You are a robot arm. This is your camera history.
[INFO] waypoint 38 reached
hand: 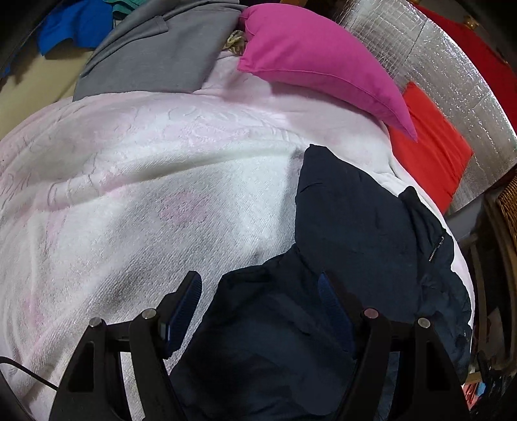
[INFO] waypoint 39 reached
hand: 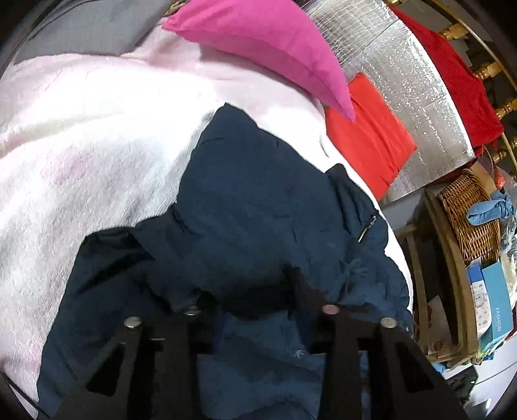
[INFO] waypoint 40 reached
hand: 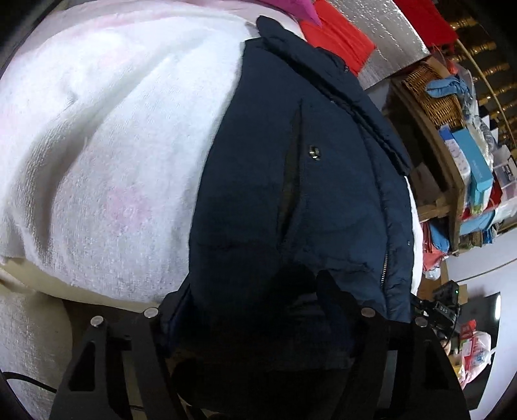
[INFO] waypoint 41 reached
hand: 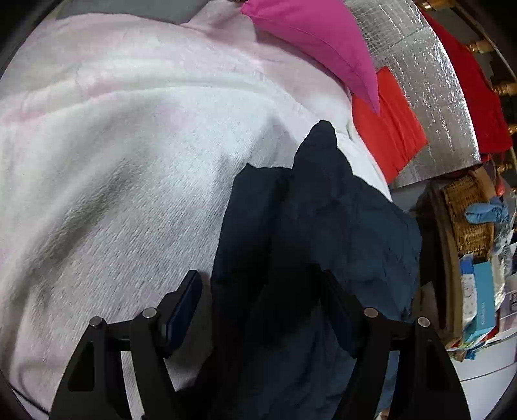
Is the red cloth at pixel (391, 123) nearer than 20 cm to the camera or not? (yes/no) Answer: no
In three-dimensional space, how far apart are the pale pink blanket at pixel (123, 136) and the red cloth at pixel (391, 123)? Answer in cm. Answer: about 83.6 cm
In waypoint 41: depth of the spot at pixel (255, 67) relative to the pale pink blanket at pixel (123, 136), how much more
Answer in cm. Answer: about 15.8 cm
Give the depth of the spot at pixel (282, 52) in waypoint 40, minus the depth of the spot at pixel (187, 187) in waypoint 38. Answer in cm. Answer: 3.0 cm
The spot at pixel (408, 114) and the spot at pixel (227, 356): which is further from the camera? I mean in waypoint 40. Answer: the spot at pixel (408, 114)
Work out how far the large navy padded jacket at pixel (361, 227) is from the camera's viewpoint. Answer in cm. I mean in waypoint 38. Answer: about 16.0 cm
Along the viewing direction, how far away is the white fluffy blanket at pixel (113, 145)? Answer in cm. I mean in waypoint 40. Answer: about 9.7 cm
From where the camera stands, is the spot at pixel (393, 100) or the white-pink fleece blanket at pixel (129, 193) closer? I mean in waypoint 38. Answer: the white-pink fleece blanket at pixel (129, 193)
